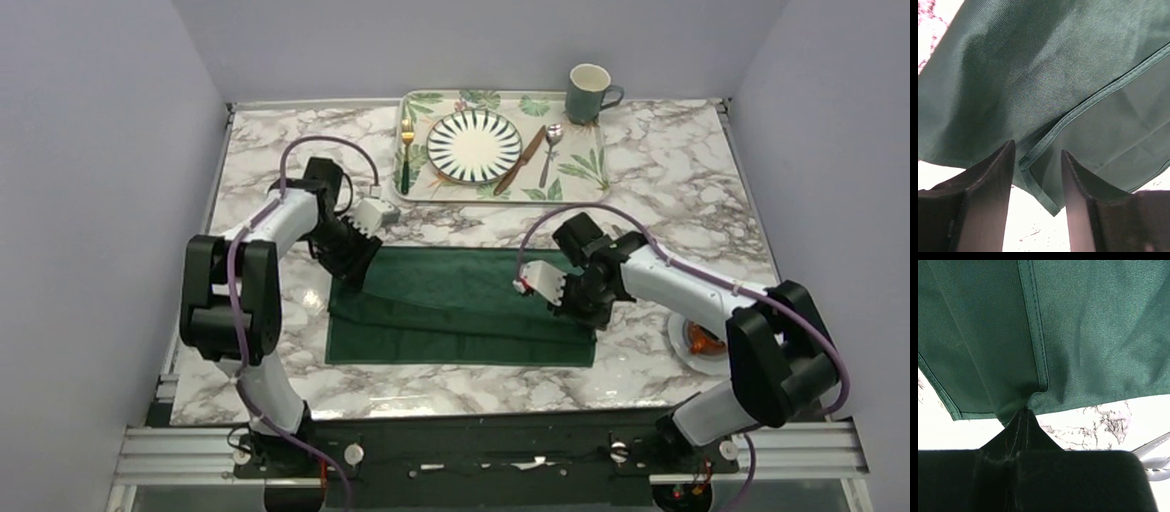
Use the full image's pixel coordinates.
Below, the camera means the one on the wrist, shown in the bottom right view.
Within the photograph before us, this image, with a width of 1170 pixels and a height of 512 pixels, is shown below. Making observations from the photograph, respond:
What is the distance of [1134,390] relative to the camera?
0.539 ft

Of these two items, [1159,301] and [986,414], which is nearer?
[1159,301]

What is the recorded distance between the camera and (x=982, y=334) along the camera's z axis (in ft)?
0.43

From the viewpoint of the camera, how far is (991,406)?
0.556 feet

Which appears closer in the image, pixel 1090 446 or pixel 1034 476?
pixel 1034 476

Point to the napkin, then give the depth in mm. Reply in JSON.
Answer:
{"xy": [1101, 328], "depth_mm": 132}

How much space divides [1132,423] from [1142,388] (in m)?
0.04

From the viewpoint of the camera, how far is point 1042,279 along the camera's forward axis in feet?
0.37

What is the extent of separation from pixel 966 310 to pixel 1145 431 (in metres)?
0.18

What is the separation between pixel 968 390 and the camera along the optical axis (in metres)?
0.16

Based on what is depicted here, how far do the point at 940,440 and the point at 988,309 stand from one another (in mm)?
140

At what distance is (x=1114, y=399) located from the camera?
17.0 cm

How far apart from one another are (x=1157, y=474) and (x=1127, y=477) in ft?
0.87

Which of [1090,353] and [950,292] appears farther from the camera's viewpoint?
[1090,353]

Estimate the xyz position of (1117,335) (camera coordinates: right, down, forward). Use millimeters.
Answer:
(48, -33, 136)

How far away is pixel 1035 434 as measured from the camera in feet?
0.32

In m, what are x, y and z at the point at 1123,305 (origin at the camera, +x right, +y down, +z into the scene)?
(0.047, -0.048, 0.124)

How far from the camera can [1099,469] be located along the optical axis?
32 millimetres
